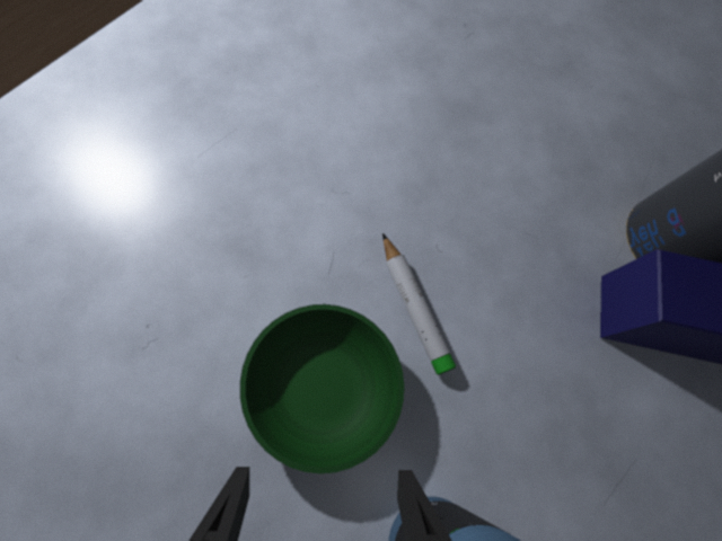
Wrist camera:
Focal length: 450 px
How far into the scene is the spot at pixel (x=512, y=115), counting from the camera?
(A) 18.1 cm
(B) 33.7 cm
=> (B) 33.7 cm
Estimate how far the spot at pixel (x=56, y=216) lies from the block seen at (x=712, y=312) in the physical scene.
(A) 311.5 cm
(B) 154.1 cm
(C) 76.2 cm
(D) 37.7 cm
=> (D) 37.7 cm
Distance of the marker seen at (x=417, y=309) from the lens?
(A) 55.0 cm
(B) 229.7 cm
(C) 26.9 cm
(D) 112.4 cm
=> (C) 26.9 cm
How far is the spot at pixel (x=412, y=168) beyond the bowl seen at (x=322, y=389) as seen from the camera?
(A) 11.2 cm
(B) 5.7 cm
=> (B) 5.7 cm
Which object has the greater depth, the spot at pixel (x=542, y=7) or the spot at pixel (x=56, y=216)?
(A) the spot at pixel (x=56, y=216)
(B) the spot at pixel (x=542, y=7)
=> (B) the spot at pixel (x=542, y=7)
What's the camera's distance to the block seen at (x=712, y=312)?
(A) 43.5 cm
(B) 24.7 cm
=> (B) 24.7 cm
what is distance of the spot at pixel (x=80, y=211) to the camera
(A) 27.6 cm
(B) 5.0 cm
(C) 15.6 cm
(D) 8.8 cm
=> (A) 27.6 cm
In this picture, how far from the camera is the spot at pixel (x=85, y=452)?
(A) 23.5 cm
(B) 40.4 cm
=> (A) 23.5 cm
